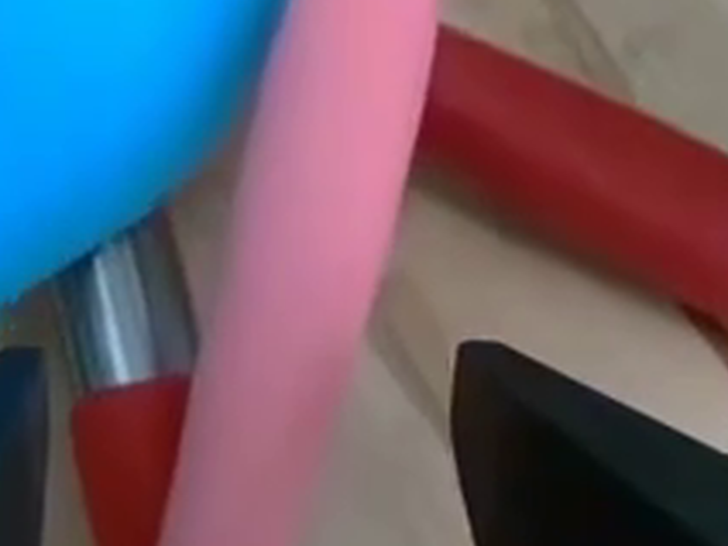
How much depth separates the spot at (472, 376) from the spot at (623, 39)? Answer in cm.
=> 7.8
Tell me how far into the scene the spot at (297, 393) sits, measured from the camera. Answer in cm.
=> 10.8
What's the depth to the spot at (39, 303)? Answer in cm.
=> 14.2
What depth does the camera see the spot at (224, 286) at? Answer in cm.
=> 11.2
